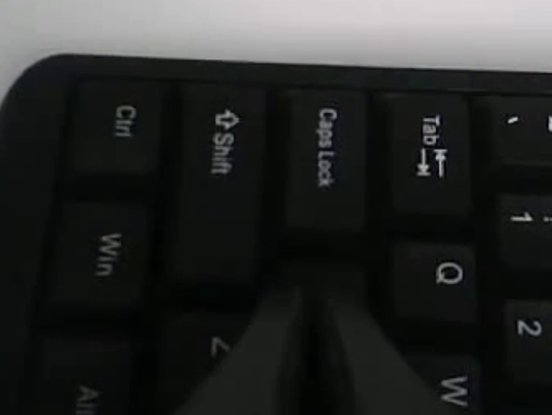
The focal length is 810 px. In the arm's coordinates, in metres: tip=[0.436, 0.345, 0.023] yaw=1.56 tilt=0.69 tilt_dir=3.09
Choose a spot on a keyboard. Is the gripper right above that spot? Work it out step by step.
Keyboard: pixel (539, 226)
Going straight down, the gripper lands at: (298, 400)
Gap right in the image: about 0.041 m
Gap up in the image: about 0.029 m
Image right, in the arm's axes = (cos(yaw), sin(yaw)) = (cos(1.56), sin(1.56)) = (0.011, 1.000)
Image up, in the arm's axes = (-sin(yaw), cos(yaw)) = (-1.000, 0.011)
Move = gap right * image right + gap up * image up = 0.041 * (0.011, 1.000) + 0.029 * (-1.000, 0.011) = (-0.029, 0.041) m
Goal = tip + move = (0.436, 0.345) + (-0.029, 0.041) = (0.407, 0.386) m
Distance to move = sqrt((-0.029)^2 + 0.041^2) = 0.050 m
Lined up (within 0.02 m)? 0.050 >= 0.02, so no
